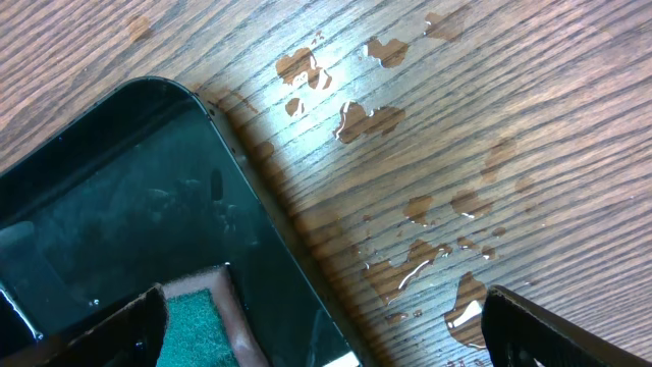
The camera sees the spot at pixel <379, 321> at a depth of 18 cm.
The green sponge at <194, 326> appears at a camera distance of 16 cm.
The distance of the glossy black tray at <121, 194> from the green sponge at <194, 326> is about 8 cm.
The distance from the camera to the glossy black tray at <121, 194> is 18 cm.
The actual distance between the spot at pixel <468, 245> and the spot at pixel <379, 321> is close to 6 cm.
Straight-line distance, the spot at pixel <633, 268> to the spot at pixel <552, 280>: 4 cm.
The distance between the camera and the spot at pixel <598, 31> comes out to 14 cm.
